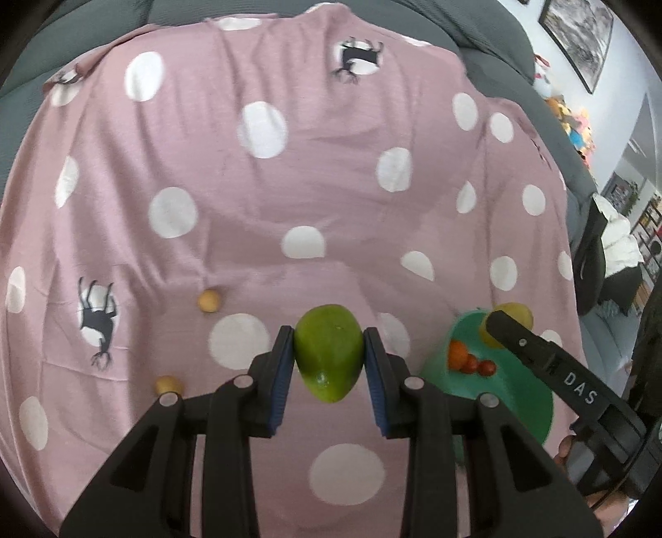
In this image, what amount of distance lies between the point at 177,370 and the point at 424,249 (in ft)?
1.409

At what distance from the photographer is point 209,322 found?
267 mm

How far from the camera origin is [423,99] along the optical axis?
0.294 m

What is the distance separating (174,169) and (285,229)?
184mm

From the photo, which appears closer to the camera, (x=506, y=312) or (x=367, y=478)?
(x=506, y=312)

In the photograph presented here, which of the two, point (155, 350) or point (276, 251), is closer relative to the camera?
point (155, 350)

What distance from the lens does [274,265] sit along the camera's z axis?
0.313 meters

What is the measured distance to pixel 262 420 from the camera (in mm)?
66

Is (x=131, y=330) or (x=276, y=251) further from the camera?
(x=276, y=251)

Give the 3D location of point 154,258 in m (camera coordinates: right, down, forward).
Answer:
(-0.209, -0.015, 0.248)

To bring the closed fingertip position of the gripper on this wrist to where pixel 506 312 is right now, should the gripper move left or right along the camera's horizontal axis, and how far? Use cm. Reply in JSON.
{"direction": "right", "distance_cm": 12.7}

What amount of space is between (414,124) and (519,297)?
0.380m

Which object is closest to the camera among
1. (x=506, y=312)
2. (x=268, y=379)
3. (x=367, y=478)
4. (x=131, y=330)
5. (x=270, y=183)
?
(x=268, y=379)

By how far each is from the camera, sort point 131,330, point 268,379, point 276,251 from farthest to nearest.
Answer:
1. point 276,251
2. point 131,330
3. point 268,379

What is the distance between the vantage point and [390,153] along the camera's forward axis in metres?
0.328

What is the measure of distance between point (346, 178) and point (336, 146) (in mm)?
50

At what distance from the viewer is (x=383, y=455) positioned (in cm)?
19.6

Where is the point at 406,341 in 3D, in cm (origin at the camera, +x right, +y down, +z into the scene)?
(9.9, 9.3, 31.6)

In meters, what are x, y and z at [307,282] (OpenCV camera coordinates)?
(-0.031, 0.015, 0.324)

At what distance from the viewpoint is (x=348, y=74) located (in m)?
0.259

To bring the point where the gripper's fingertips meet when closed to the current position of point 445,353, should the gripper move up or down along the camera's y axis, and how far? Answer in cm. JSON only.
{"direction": "down", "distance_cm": 4.7}

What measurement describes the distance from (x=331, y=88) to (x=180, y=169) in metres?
0.220

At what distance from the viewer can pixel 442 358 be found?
22.3 cm

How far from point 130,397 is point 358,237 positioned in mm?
377

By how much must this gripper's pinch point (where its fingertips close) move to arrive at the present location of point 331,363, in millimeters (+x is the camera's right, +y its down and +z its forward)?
(0, 4, -29)

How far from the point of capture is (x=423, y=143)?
13.01 inches

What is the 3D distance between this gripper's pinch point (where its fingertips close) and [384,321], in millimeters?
187
